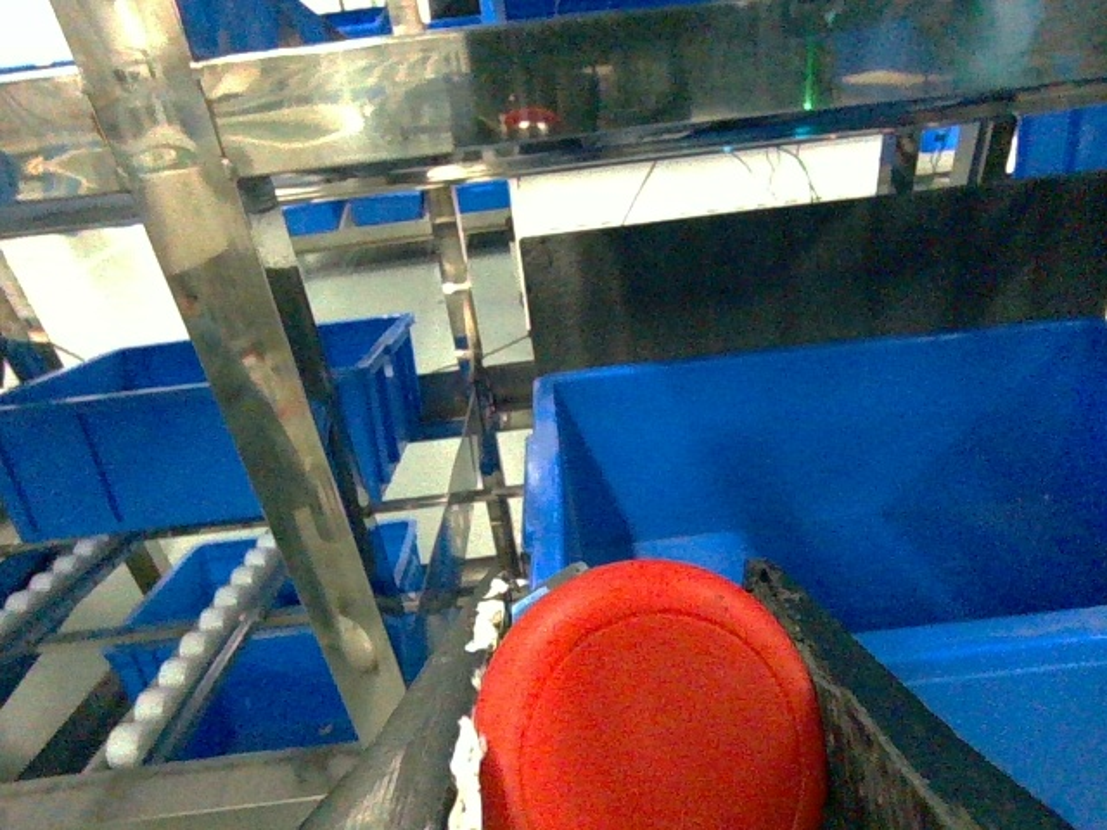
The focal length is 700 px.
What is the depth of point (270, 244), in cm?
26.2
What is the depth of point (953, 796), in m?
0.060
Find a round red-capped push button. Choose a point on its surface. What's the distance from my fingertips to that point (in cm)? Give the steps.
Where the fingertips would meet: pixel (628, 595), depth: about 10.0 cm
Round red-capped push button: pixel (647, 701), depth: about 6.8 cm
Forward = object depth - fingertip depth = 6.8 - 10.0 = -3.2 cm
Right of the fingertips: about -0.1 cm
Down from the fingertips: about 0.3 cm
Distance = sqrt(forward^2 + right^2 + down^2) = sqrt((-3.2)^2 + (-0.1)^2 + 0.3^2) = 3.2 cm
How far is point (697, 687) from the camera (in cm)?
6.9
